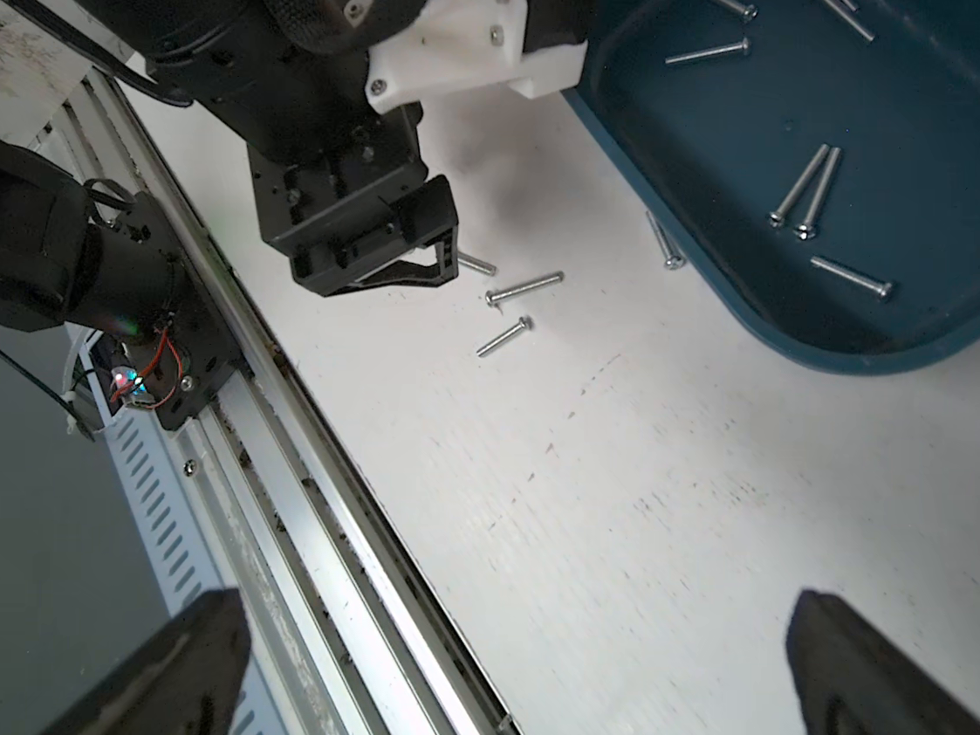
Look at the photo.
What side-to-side motion aligns the claw with the screw at (828, 265), in centimeters? No need to be exact. Tell me briefly.
Around 14 cm to the right.
how far ahead of the gripper tips is the screw at (828, 265) along its axis
(in centimeters) No need to be exact. Tell me briefly.
Approximately 18 cm.
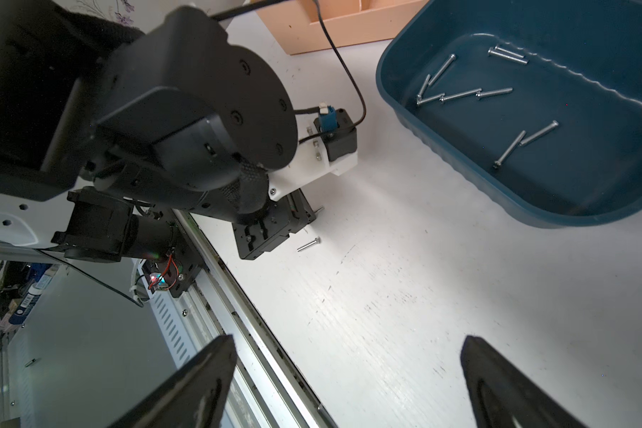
What side-to-side motion aligns the claw with the dark teal storage box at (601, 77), in centimeters? No need to be exact. Tell me briefly.
Around 24 cm to the right.
how far ahead of the gripper tips is the dark teal storage box along its axis
(in centimeters) No need to be exact. Tell me briefly.
Approximately 19 cm.
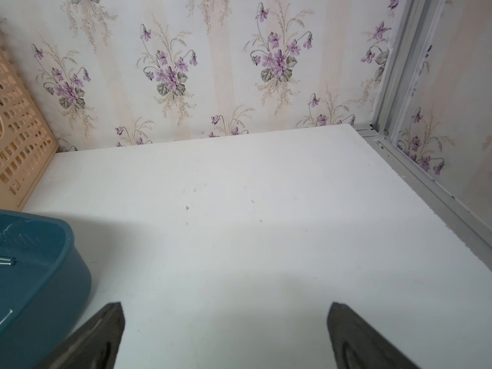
What side-to-side motion aligns the claw with the dark teal storage box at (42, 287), in centimeters? No need to be exact. Tell me briefly.
Around 13 cm to the left.
how far ahead of the gripper tips is the dark teal storage box along its axis
(in centimeters) No need to be exact. Tell me briefly.
Approximately 5 cm.
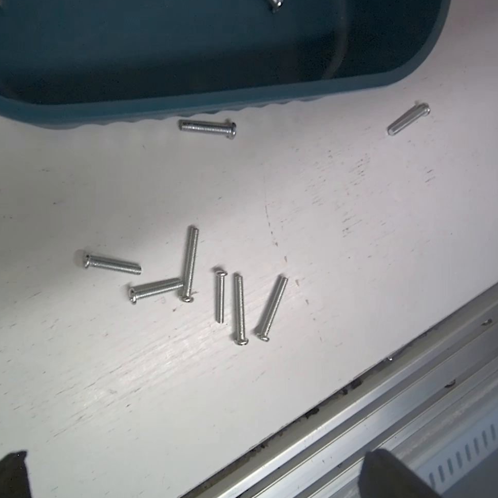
how far ahead of the gripper tips is the short screw at (238, 279) along its axis
(in centimeters) No need to be exact. Tell me briefly.
Approximately 14 cm.
